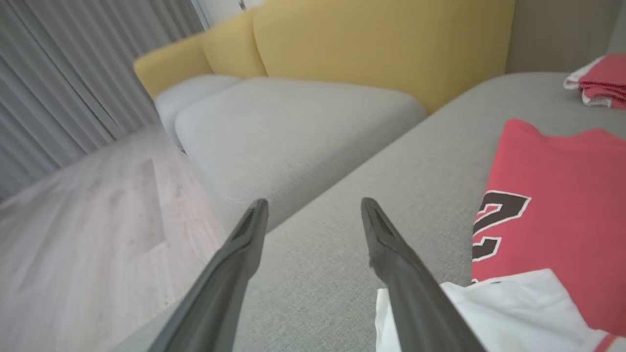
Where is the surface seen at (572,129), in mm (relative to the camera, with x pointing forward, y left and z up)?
(286, -329, 72)

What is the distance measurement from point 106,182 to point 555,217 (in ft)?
7.566

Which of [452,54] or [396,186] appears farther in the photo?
[452,54]

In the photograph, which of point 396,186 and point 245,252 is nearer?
point 245,252

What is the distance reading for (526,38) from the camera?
62.6 cm

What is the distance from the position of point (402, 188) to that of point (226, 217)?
0.355m

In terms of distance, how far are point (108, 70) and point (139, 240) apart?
251.5 centimetres

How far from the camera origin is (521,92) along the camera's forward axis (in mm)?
398

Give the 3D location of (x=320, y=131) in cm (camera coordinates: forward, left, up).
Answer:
(53.8, -1.7, 12.4)

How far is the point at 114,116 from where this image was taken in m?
2.642

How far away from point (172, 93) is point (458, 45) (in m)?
1.867

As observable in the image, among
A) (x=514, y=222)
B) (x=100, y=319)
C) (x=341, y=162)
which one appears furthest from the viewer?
(x=100, y=319)

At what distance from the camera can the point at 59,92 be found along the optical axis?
7.556 feet

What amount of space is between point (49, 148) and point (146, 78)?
1.505 m

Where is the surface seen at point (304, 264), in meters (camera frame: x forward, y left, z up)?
(0.251, 0.009, -0.083)

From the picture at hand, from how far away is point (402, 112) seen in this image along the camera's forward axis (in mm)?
562

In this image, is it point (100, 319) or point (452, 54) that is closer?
point (452, 54)

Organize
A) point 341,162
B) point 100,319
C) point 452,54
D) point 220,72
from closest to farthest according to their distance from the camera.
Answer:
point 341,162 < point 452,54 < point 100,319 < point 220,72

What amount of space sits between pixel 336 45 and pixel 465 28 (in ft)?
1.348

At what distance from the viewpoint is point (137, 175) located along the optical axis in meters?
1.637

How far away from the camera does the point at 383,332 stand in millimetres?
173

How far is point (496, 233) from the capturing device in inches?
7.20

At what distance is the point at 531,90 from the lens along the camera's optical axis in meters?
0.392
